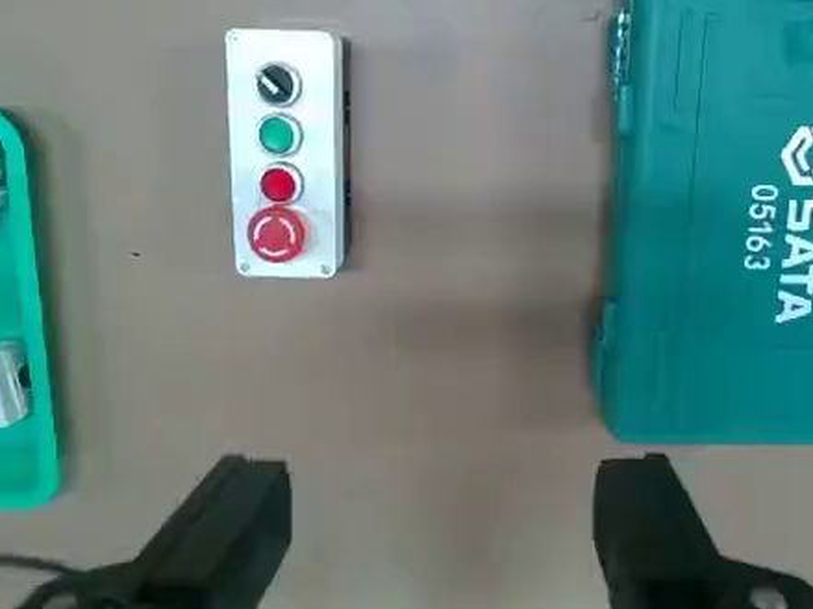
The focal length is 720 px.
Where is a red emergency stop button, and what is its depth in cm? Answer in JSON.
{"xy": [275, 226], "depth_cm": 48.6}
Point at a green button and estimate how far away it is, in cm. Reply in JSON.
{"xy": [278, 136], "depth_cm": 47.7}
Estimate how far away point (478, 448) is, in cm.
61.6
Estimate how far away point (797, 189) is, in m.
0.49
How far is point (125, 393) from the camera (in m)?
0.60
